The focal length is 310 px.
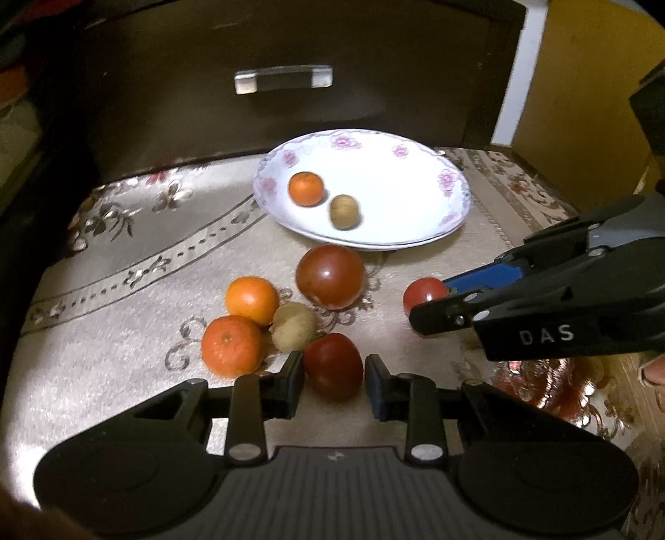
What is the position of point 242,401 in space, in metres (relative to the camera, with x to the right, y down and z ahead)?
(-0.027, 0.033, 0.082)

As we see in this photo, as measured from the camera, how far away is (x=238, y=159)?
0.302 metres

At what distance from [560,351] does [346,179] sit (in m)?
0.246

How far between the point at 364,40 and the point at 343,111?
0.271 feet

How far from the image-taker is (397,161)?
289 mm

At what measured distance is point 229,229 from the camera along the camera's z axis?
0.241 metres

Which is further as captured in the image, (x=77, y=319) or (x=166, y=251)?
(x=166, y=251)

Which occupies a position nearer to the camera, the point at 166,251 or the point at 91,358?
the point at 91,358

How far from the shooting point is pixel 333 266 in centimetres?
17.6

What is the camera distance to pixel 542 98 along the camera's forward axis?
600 mm

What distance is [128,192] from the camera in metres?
0.266

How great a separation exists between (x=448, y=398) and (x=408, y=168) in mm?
249

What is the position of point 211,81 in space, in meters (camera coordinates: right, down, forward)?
(-0.117, -0.196, 0.230)

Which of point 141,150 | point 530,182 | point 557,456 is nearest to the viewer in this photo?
point 557,456

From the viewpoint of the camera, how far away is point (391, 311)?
7.83 inches

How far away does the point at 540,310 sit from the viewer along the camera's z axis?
7.2 centimetres

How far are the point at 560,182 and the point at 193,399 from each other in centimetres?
90.8
